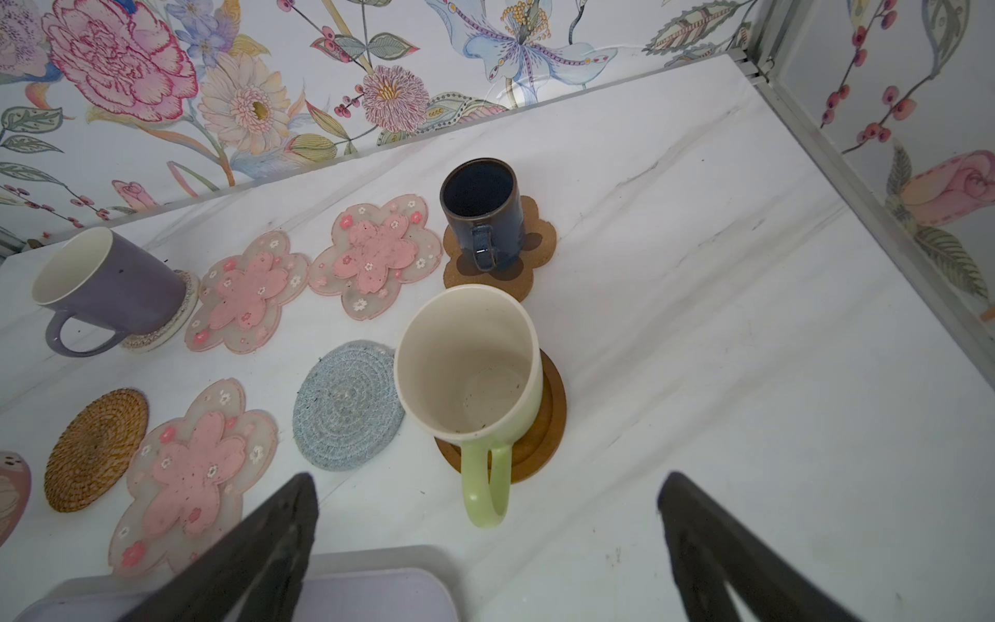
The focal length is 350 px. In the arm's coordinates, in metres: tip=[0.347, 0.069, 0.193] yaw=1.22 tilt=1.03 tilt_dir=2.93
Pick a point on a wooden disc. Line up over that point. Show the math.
Wooden disc: pixel (543, 430)
Going straight down, the gripper lands at: (538, 508)
Offset right in the image ≈ 0.008 m
Offset up in the image ≈ 0.047 m
Image right, in the arm's axes = (cos(yaw), sin(yaw)) = (cos(1.22), sin(1.22)) = (0.344, 0.939)
Image up, in the arm's axes = (-sin(yaw), cos(yaw)) = (-0.939, 0.344)
Move = offset right × image right + offset up × image up = 0.008 × (0.344, 0.939) + 0.047 × (-0.939, 0.344) = (-0.041, 0.024) m
Goal = tip + move = (0.347, 0.069) + (-0.041, 0.024) = (0.306, 0.093) m
Length of the move = √((-0.041)² + 0.024²) = 0.048 m
Lined up to begin with (within 0.02 m)? 0.048 ≥ 0.02, so no
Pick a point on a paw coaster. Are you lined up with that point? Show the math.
Paw coaster: pixel (532, 253)
Going straight down, the gripper lands at: (538, 508)
Offset right in the image ≈ 0.013 m
Offset up in the image ≈ 0.200 m
Image right, in the arm's axes = (cos(yaw), sin(yaw)) = (cos(1.22), sin(1.22)) = (0.344, 0.939)
Image up, in the arm's axes = (-sin(yaw), cos(yaw)) = (-0.939, 0.344)
Move = offset right × image right + offset up × image up = 0.013 × (0.344, 0.939) + 0.200 × (-0.939, 0.344) = (-0.183, 0.081) m
Goal = tip + move = (0.347, 0.069) + (-0.183, 0.081) = (0.164, 0.150) m
Length of the move = √((-0.183)² + 0.081²) = 0.200 m
Lined up (within 0.02 m)? 0.200 ≥ 0.02, so no
